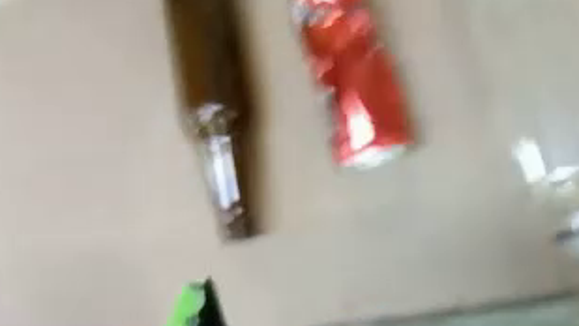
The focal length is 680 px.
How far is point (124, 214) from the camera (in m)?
0.51
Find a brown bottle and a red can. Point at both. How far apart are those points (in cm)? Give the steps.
Brown bottle: at (197, 0), depth ≈ 45.7 cm
Red can: at (351, 66), depth ≈ 42.7 cm
Gap in the image plane ≈ 12.0 cm
Depth gap = 45.7 − 42.7 = 3.0 cm
Total distance = √(gap in the image plane² + depth gap²) = √(12.0² + 3.0²) = 12.4 cm
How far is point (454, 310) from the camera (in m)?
0.45
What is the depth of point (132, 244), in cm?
50.8
